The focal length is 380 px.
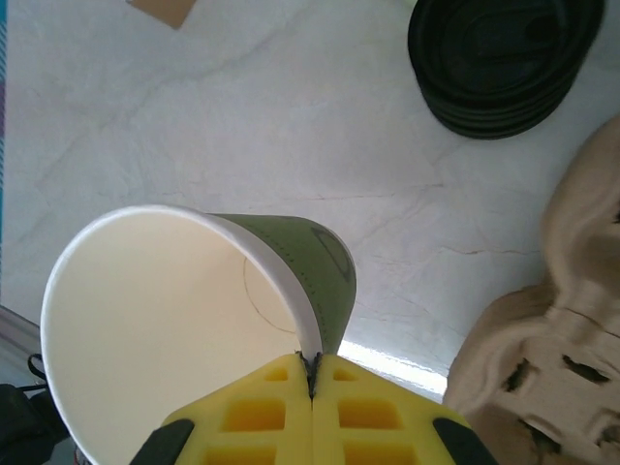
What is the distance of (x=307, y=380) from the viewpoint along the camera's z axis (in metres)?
0.077

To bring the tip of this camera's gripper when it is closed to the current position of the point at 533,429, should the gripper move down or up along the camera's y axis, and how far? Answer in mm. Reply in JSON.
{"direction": "down", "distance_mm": 76}

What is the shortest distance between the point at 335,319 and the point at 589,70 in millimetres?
241

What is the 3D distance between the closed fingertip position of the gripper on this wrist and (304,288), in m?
0.022

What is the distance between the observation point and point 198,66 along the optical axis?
0.379m

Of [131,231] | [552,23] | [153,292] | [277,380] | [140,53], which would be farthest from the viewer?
[140,53]

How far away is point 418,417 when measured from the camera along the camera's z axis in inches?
2.45

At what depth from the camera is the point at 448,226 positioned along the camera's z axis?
0.916 feet

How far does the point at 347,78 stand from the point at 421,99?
0.209 feet

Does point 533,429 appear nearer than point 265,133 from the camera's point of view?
Yes

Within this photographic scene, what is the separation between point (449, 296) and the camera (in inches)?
11.10

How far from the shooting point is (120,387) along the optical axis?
129 mm

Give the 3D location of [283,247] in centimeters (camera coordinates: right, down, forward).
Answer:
(-0.6, 0.4, 10.3)

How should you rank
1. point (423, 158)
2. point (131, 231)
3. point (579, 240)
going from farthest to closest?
1. point (423, 158)
2. point (579, 240)
3. point (131, 231)

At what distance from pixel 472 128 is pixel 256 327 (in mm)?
180

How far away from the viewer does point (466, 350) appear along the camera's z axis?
205mm

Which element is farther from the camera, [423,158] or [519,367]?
[423,158]

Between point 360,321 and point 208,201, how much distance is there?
190 mm

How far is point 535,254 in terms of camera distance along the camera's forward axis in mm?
254

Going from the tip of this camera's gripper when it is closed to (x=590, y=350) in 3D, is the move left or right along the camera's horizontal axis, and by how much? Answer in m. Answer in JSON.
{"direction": "right", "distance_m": 0.122}

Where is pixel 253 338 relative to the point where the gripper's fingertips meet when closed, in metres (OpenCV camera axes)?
(-0.025, 0.013, 0.080)

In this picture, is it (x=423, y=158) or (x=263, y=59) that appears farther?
(x=263, y=59)

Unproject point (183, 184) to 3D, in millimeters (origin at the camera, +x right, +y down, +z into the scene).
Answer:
(-128, -52, 399)

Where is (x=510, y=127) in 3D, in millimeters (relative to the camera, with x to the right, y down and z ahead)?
(126, -66, 233)

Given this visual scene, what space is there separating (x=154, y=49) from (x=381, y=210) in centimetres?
30.4

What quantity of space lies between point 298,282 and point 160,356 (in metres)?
0.078

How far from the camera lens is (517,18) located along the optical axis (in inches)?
8.40
